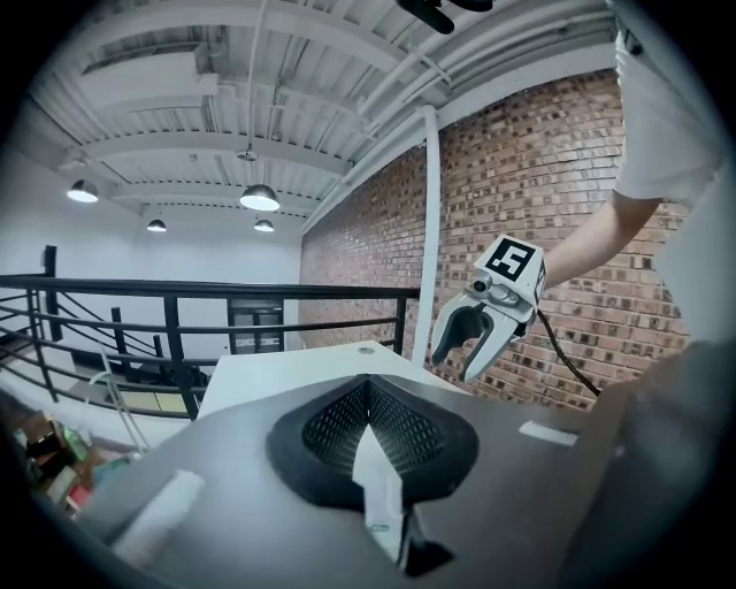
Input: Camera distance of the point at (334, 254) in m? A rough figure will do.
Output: From where the picture was taken, the point at (334, 254) is about 3.1 m away.
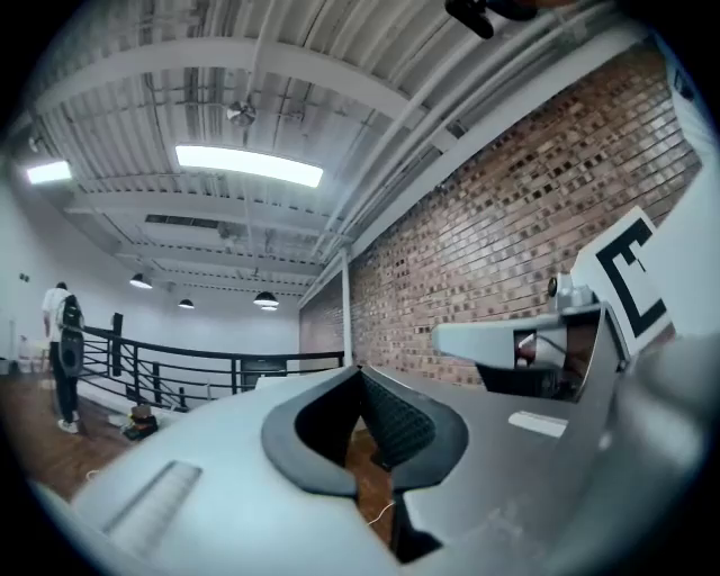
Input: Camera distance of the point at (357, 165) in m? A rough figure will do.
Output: From where the picture was taken, the point at (357, 165) is about 1.7 m away.
